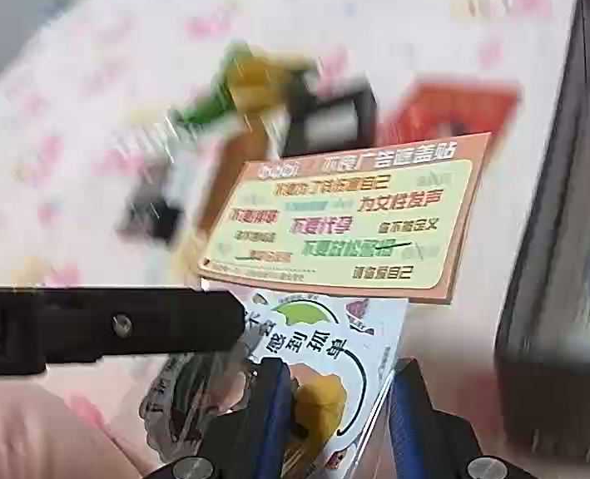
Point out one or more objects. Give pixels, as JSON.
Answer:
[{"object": "container", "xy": [543, 253]}]

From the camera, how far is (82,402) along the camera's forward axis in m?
0.332

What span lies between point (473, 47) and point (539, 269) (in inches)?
10.47

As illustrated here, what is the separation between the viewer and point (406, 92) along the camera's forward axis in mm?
376

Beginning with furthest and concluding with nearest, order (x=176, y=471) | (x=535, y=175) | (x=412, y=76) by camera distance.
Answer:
(x=412, y=76)
(x=535, y=175)
(x=176, y=471)

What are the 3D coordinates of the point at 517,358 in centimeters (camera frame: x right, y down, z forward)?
(6.3, 3.4, 13.3)

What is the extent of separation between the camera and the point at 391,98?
380mm

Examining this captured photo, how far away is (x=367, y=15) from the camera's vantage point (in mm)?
467

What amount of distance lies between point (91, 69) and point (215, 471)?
2.346 feet

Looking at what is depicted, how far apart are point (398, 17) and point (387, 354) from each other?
0.410m

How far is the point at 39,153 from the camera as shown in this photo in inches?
22.54

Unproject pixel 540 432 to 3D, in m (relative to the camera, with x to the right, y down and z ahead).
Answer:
(0.094, 0.075, 0.172)

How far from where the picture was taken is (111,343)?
12.0 centimetres

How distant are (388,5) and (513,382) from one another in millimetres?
422

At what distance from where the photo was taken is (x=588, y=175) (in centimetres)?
23.2

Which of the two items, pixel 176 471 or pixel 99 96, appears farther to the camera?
pixel 99 96

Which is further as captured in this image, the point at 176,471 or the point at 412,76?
the point at 412,76

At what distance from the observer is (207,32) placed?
58.0 cm
